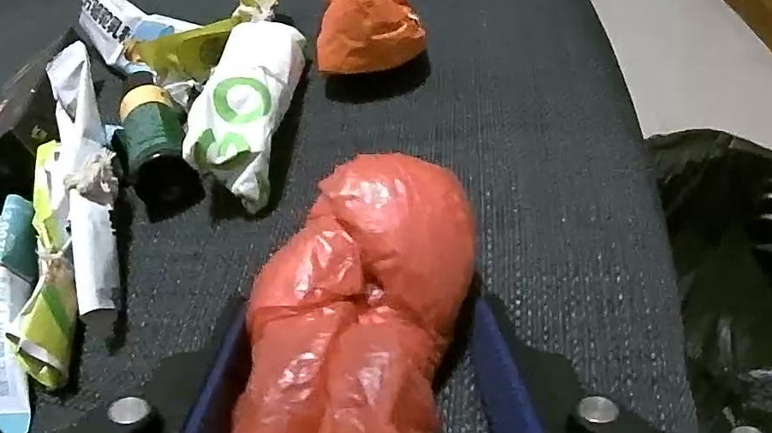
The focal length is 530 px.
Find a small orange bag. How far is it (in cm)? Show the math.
Pixel: (370, 23)
Opposite edges: (321, 23), (418, 15)
Apparent size = √((418 − 321)² + (23 − 15)²) = 97 px
Real size ≈ 3.6 cm
Distance from the camera = focal length × real size / apparent size = 530 × 3.6 / 97 = 19.7 cm
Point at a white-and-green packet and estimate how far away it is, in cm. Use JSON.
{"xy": [242, 109], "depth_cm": 16.7}
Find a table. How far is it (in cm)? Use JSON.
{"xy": [537, 104], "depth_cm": 18.2}
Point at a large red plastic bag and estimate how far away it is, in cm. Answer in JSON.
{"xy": [350, 380], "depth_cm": 8.6}
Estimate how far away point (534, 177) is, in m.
0.16
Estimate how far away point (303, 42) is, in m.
0.21
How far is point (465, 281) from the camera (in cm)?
11.3
